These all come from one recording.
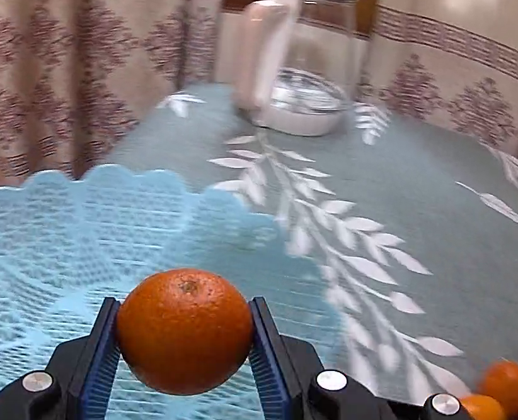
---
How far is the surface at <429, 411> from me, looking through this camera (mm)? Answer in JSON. {"estimate_mm": 69}
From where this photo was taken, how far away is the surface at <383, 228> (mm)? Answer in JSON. {"estimate_mm": 355}
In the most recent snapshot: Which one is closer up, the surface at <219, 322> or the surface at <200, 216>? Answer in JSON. {"estimate": "surface at <219, 322>"}
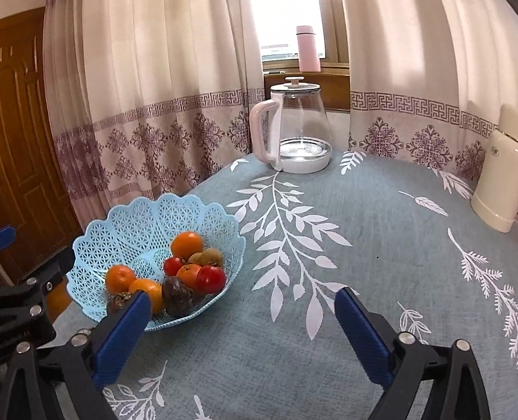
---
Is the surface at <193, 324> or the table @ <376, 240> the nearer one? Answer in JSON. {"estimate": "surface at <193, 324>"}
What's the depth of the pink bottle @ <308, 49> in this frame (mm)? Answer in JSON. {"estimate_mm": 558}
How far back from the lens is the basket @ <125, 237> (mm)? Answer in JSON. {"estimate_mm": 290}
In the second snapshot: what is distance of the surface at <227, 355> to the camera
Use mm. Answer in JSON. {"estimate_mm": 180}
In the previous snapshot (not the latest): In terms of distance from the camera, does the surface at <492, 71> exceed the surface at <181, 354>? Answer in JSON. {"estimate": true}
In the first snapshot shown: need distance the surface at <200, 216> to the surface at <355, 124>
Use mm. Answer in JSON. {"estimate_mm": 357}
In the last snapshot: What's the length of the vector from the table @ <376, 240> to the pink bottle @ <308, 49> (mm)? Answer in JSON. {"estimate_mm": 583}
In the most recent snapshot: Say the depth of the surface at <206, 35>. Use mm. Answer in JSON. {"estimate_mm": 564}
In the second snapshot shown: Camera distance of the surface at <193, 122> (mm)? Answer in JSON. {"estimate_mm": 766}
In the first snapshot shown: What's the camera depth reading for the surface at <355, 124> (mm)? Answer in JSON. {"estimate_mm": 541}
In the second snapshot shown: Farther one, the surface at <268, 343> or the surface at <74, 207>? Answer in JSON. {"estimate": "surface at <74, 207>"}
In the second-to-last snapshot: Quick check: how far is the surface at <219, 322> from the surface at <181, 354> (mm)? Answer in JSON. {"estimate_mm": 14}
